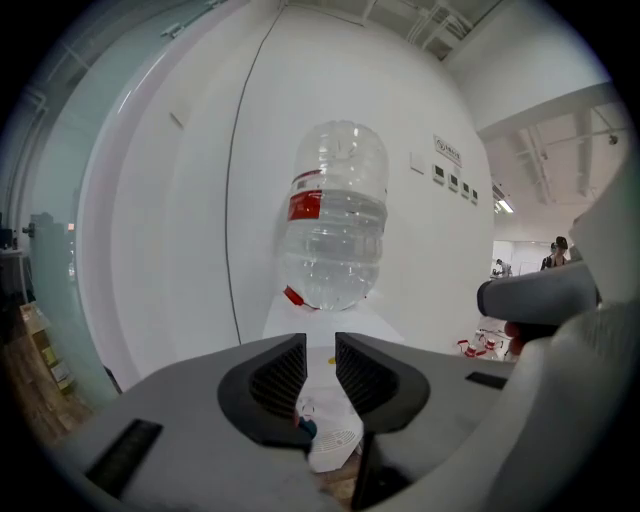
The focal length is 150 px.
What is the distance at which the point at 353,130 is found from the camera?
0.931 feet

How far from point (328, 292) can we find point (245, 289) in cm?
32.0

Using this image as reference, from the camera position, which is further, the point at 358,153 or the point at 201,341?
the point at 201,341

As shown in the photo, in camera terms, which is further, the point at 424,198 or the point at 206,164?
the point at 424,198

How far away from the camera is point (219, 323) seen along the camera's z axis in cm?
46.5

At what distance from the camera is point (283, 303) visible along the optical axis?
0.38m

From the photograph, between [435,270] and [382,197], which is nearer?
[382,197]

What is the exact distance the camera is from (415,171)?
1.983 ft

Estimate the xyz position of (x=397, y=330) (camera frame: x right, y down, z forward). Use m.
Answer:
(0.371, 0.364, 0.650)

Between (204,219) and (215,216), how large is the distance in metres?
0.04

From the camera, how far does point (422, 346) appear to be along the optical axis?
2.335ft

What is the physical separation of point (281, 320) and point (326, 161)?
35.4cm

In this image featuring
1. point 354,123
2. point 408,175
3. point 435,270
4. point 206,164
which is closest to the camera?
point 354,123

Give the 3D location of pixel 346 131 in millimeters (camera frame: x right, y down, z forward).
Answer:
(57, -284, 282)

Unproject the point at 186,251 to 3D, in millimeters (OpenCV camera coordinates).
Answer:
(-469, -17, 421)

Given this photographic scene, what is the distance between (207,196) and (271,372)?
0.57m

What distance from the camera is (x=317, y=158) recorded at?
286 mm

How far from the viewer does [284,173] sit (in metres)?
0.47

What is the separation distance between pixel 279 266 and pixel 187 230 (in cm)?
35.3

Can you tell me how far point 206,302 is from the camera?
45.0 centimetres

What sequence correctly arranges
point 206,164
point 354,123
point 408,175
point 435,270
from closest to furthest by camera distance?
1. point 354,123
2. point 206,164
3. point 408,175
4. point 435,270

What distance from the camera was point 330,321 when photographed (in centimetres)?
32.7

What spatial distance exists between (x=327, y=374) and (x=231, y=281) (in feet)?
1.34
